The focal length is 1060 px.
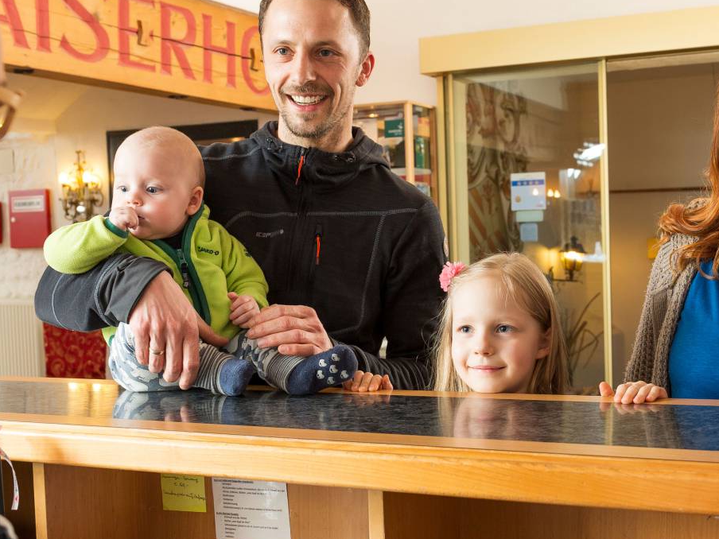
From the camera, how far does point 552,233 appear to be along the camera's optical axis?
6.31 m

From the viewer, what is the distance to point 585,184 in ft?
20.3

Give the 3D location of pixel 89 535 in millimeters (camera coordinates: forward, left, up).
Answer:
(1644, 403, -402)

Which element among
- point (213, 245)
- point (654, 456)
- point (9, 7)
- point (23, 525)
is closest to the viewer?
point (654, 456)

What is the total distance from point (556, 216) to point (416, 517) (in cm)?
510

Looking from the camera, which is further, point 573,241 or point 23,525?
point 573,241

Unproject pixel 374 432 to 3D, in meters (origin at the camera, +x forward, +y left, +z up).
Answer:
(1.32, -0.02, -0.20)

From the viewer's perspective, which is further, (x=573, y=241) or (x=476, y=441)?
(x=573, y=241)

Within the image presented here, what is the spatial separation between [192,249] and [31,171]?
8227 millimetres

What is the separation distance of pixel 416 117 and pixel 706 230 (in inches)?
182

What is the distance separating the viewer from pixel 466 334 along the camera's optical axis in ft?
6.54

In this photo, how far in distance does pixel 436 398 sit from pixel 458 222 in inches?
194

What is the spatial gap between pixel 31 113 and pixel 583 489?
9.13 m

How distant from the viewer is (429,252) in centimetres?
234

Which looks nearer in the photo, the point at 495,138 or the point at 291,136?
the point at 291,136

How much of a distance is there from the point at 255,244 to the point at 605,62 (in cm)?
424

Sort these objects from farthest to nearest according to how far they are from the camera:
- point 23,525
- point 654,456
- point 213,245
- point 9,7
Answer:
point 9,7 > point 213,245 > point 23,525 > point 654,456

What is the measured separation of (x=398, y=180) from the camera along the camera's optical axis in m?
2.43

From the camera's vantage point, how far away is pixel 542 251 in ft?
20.8

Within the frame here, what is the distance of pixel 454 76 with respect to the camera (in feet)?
21.6

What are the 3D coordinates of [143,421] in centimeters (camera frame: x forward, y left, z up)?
(150, 29, -21)

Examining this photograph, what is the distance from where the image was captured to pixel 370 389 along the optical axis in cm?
186

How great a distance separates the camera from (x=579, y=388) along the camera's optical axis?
6159 millimetres
